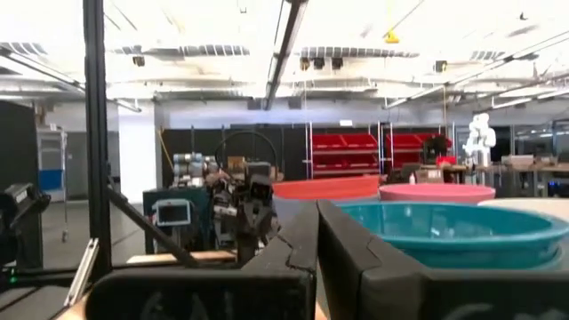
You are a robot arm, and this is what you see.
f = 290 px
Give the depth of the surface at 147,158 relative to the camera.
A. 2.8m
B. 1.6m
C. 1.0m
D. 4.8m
D
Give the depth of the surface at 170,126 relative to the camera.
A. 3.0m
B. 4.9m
B
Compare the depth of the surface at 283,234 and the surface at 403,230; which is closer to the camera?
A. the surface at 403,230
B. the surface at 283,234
B
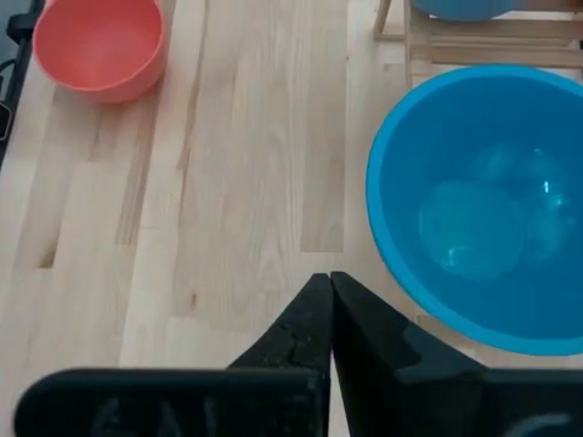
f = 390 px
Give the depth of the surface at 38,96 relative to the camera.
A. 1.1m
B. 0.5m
B
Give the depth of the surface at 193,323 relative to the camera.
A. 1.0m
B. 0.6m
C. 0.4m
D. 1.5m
C
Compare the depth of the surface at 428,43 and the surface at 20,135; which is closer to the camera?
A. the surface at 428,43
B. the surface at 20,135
A
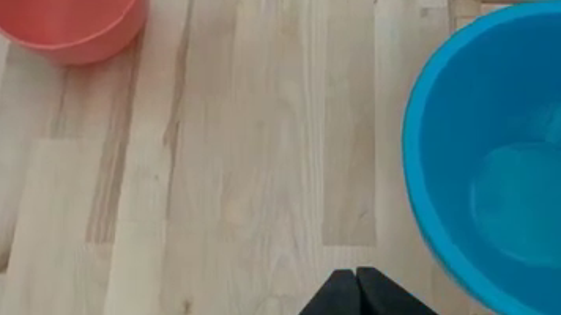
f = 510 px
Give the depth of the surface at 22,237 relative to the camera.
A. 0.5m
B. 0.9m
A
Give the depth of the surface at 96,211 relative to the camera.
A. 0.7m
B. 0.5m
B
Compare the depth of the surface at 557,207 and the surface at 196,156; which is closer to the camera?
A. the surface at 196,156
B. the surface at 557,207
B
